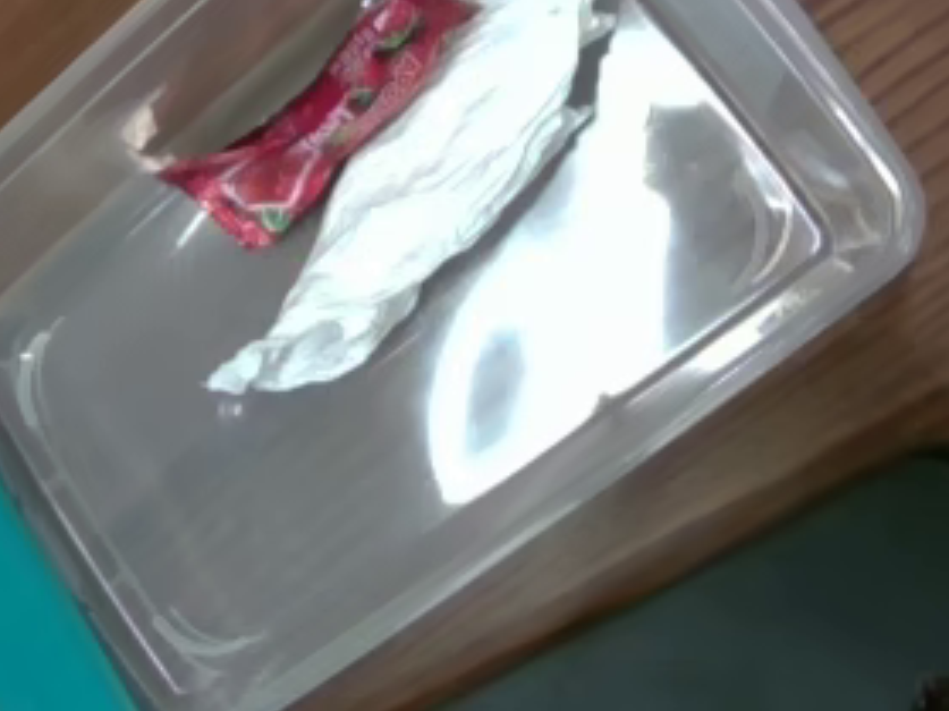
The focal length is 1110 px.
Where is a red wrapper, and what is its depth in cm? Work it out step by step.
Location: (253, 182)
Edge pixels: (210, 212), (471, 5)
Size in pixels = √((471 − 210)² + (212 − 5)²) = 333 px
Real size ≈ 11.6 cm
Distance from the camera = focal length × real size / size in pixels = 1110 × 11.6 / 333 = 38.7 cm
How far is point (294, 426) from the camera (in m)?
0.416
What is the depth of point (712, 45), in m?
0.346
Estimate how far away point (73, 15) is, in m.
0.452
